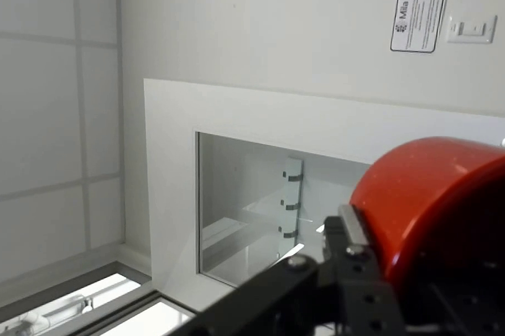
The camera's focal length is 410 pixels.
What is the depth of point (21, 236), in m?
1.960
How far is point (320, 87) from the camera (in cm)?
152.9
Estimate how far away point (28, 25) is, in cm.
174.1
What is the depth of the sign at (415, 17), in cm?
128.0
